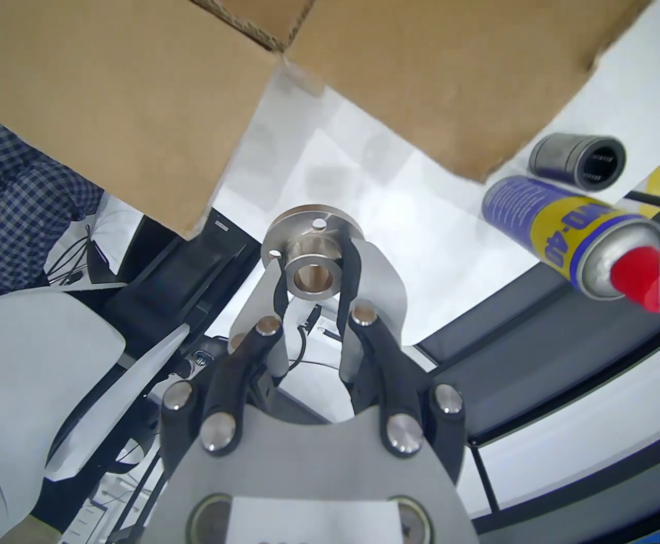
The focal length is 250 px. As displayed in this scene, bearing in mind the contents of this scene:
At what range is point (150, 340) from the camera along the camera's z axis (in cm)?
59.9

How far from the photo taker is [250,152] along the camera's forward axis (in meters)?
0.302

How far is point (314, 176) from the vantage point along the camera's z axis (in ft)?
1.005

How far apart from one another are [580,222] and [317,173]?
0.837ft

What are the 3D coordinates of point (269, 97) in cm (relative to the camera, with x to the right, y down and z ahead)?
(-5.6, -18.4, 27.2)

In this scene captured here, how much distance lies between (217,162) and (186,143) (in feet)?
0.064

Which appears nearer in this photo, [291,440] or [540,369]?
[291,440]

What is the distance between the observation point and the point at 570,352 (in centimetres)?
59.6

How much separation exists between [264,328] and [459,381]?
2.591 ft

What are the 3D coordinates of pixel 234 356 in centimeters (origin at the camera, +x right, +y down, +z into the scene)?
(-2.7, 3.1, 7.8)

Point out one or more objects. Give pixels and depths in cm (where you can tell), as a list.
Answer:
- spray can (562,232): 17.7 cm
- cylinder (576,162): 19.6 cm
- flanged metal bushing (311,256): 12.3 cm
- checked sleeve (36,196)

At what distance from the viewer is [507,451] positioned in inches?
59.07

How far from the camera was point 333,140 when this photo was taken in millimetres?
285

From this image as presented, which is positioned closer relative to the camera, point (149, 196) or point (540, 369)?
point (149, 196)

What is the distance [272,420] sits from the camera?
6.1 cm

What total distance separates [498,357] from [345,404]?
97.1cm

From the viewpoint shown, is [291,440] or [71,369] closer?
[291,440]

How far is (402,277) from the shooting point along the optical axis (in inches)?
13.93
